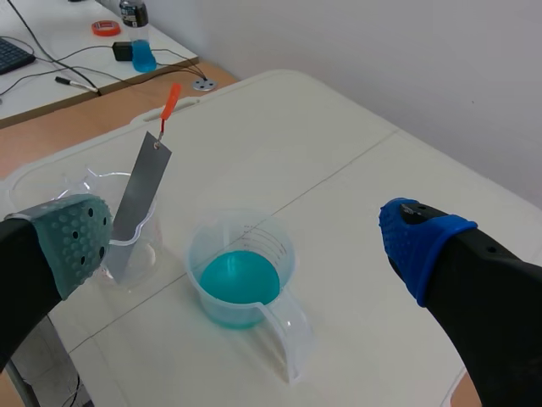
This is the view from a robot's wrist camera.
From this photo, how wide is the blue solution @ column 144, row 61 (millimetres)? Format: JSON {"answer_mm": 60}
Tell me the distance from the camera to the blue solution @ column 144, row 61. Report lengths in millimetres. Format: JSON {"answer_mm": 978}
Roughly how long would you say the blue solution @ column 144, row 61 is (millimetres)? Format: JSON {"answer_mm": 89}
